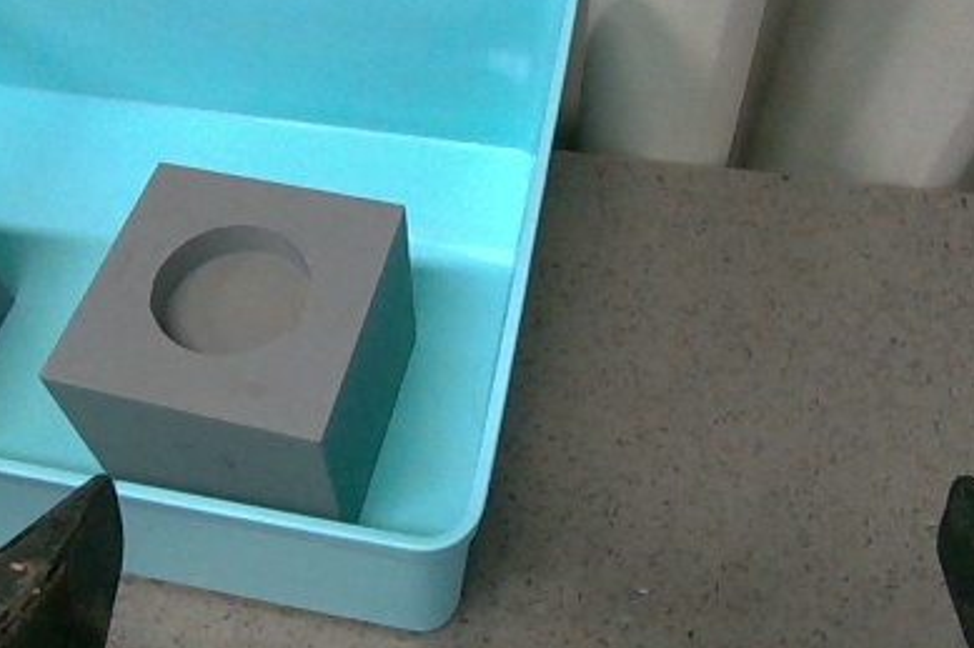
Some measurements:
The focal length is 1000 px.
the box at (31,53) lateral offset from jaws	left: 7.8 inches
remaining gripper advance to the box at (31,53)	15.1 inches
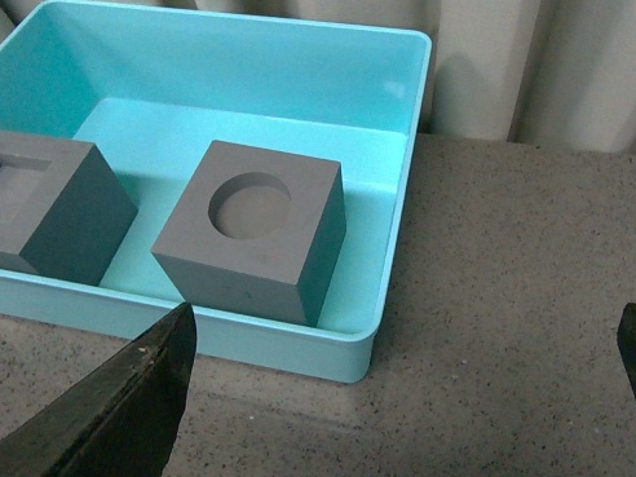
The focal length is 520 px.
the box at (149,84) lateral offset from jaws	left: 7.8 inches
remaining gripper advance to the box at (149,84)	15.1 inches
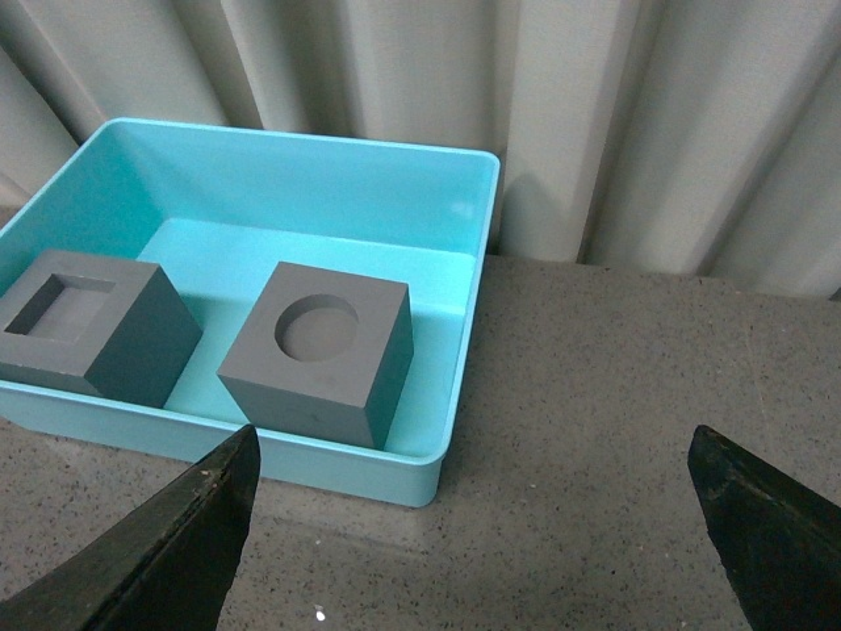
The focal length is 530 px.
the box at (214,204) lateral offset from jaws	left: 7.7 inches
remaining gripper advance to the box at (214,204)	15.1 inches
